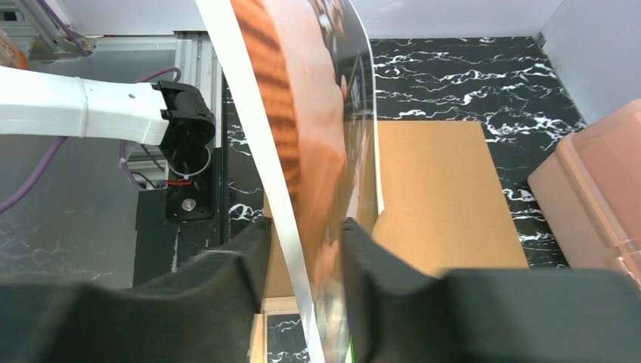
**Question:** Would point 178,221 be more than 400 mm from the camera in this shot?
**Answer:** Yes

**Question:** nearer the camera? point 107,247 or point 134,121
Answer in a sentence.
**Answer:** Weighing point 107,247 against point 134,121 for camera distance, the nearer is point 134,121.

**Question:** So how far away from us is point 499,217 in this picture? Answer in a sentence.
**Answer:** Seen from the camera, point 499,217 lies at a depth of 536 mm.

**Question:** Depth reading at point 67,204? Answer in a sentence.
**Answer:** From where the picture was taken, point 67,204 is about 486 mm away.

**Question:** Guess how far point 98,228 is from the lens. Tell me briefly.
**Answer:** The depth at point 98,228 is 473 mm.

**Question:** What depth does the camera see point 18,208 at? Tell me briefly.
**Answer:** The distance between the lens and point 18,208 is 476 mm.

